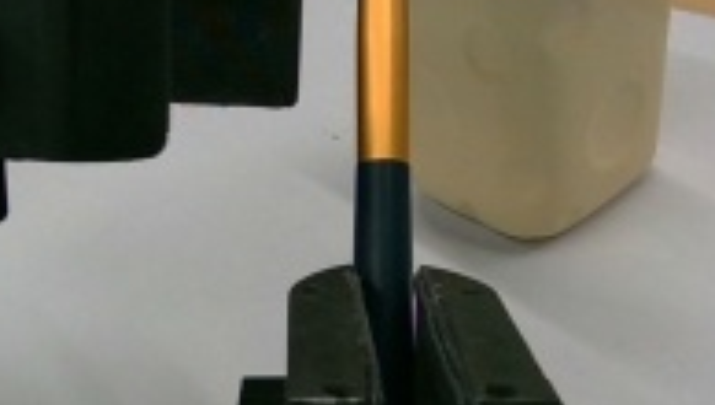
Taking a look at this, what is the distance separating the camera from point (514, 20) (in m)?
0.251

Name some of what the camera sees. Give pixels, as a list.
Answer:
- brush (381, 46)

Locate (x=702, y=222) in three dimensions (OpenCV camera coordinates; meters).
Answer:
(0.127, 0.008, 0.302)

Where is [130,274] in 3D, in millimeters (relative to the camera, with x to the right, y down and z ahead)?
(-97, 31, 337)

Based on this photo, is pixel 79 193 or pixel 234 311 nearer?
pixel 234 311

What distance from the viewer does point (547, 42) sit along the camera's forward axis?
0.256 m

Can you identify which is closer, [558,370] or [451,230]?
[558,370]

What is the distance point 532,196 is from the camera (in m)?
0.290

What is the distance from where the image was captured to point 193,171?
1.313ft

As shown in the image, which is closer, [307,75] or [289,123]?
[289,123]

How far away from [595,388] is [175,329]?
0.506ft

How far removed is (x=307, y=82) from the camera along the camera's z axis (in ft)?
1.507

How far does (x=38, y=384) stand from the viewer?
0.288 metres

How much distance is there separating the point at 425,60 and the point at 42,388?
0.183 m

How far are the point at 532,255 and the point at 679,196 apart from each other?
6.5 centimetres

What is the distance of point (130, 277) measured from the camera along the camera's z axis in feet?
1.095

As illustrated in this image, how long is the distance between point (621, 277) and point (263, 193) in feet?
0.540

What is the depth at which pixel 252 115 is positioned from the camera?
17.20 inches
